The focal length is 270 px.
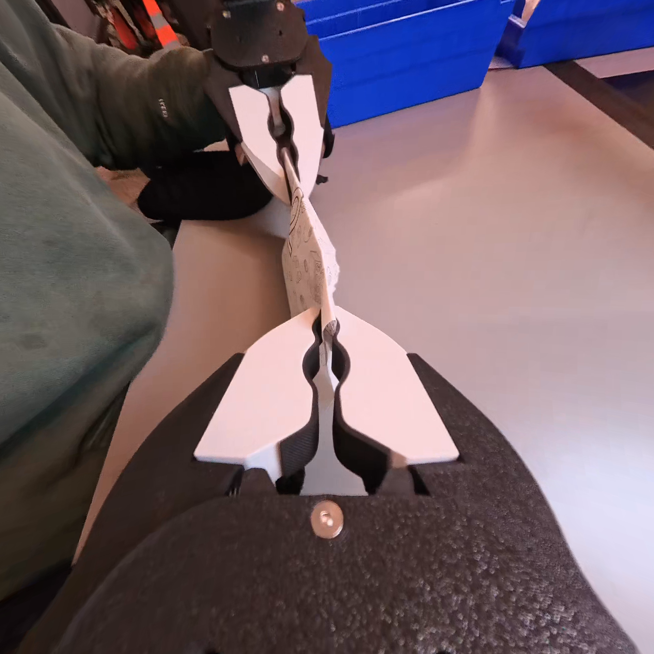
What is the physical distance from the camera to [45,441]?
18.5 centimetres

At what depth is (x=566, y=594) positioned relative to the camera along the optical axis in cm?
4.4

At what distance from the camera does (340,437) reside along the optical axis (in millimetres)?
72

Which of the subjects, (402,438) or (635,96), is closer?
(402,438)

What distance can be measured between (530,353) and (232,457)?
22.7cm

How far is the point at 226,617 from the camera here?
0.039m

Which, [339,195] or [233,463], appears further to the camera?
[339,195]

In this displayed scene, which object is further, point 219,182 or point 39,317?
point 219,182

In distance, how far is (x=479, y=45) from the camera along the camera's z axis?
380 millimetres

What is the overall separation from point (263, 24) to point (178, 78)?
14.9 centimetres

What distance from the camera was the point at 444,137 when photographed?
1.226 feet

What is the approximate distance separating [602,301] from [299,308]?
9.60 inches

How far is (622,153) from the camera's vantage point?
1.031 ft

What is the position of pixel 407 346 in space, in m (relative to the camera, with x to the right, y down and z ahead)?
(0.065, 0.016, 0.221)

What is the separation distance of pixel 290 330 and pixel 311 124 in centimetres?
18.8

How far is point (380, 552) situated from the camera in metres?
0.046

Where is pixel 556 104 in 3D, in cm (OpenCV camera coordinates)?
(32.2, -31.2, 38.5)

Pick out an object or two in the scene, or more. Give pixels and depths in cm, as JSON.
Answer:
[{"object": "green sleeve", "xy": [129, 92], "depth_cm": 31.0}]
